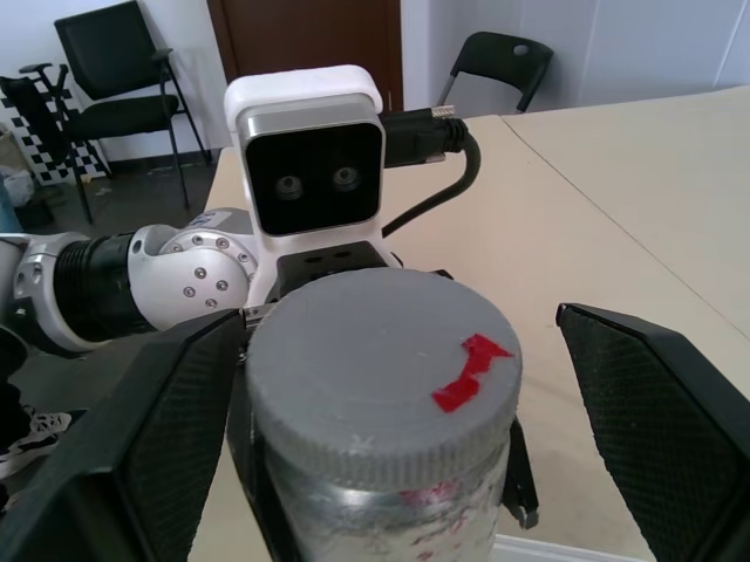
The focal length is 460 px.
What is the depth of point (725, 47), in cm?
71.0
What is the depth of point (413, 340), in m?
0.078
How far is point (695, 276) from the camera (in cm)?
35.3
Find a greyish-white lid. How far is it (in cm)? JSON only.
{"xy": [353, 354], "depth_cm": 7.6}
